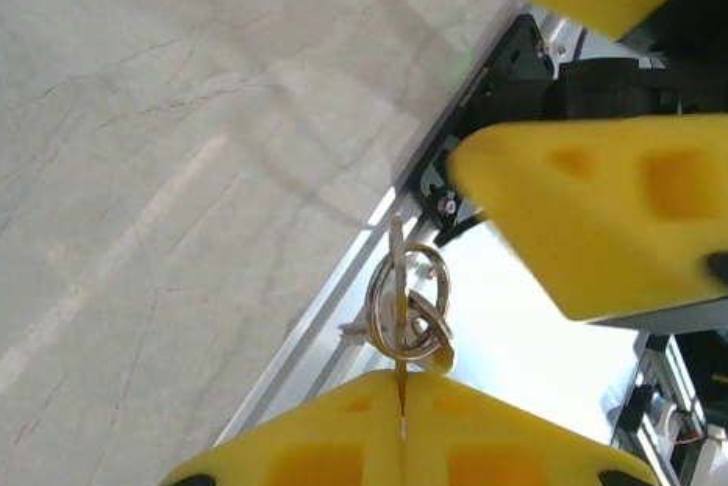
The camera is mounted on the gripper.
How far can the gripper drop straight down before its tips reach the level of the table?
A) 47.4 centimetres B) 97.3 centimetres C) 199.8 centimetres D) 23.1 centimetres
D
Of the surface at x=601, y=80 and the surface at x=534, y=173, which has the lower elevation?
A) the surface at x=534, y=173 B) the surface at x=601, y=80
B
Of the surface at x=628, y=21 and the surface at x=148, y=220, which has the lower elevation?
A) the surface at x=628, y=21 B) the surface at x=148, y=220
B
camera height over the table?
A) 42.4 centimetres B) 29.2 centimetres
B
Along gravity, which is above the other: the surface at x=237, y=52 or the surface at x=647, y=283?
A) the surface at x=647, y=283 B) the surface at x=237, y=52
A
